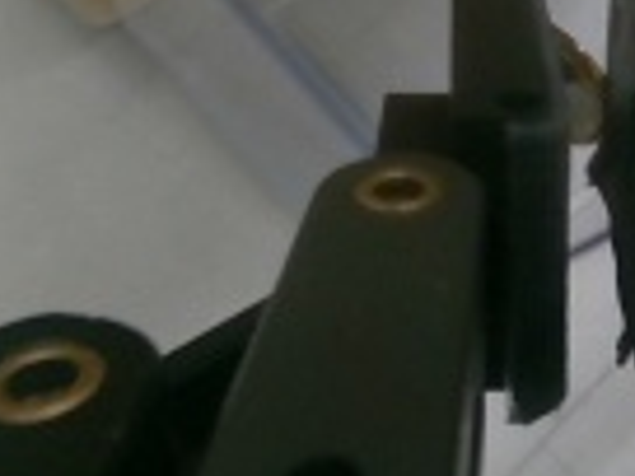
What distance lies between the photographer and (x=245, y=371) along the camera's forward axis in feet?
0.215

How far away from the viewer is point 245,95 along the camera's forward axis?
0.662 feet

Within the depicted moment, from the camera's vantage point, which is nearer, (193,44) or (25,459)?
(25,459)

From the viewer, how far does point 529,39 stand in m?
0.096

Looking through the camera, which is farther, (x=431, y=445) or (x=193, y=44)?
(x=193, y=44)

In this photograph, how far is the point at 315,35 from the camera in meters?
0.206

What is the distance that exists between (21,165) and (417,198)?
0.432 feet

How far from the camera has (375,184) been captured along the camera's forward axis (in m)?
0.083

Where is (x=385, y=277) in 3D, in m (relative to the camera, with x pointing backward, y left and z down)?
(-0.072, -0.005, 0.003)

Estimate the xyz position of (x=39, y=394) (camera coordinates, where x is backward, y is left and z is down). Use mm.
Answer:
(-72, 18, 10)

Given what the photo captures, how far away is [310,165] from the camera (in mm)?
196

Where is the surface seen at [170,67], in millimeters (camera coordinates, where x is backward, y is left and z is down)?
(-204, 28, -34)

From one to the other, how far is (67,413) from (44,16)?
0.159m

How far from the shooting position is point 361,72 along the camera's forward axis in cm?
20.2

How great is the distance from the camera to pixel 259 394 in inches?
2.49

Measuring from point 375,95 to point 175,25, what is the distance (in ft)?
0.130

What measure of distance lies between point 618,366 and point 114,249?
0.092 metres

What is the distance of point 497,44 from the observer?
96 millimetres

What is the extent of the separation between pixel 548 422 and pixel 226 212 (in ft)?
0.227
